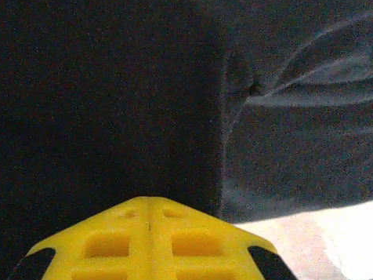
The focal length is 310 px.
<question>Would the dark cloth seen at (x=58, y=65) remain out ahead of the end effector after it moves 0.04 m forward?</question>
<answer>No.</answer>
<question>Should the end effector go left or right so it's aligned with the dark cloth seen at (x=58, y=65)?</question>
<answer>From the hand's current position, the dark cloth seen at (x=58, y=65) is to the left.</answer>
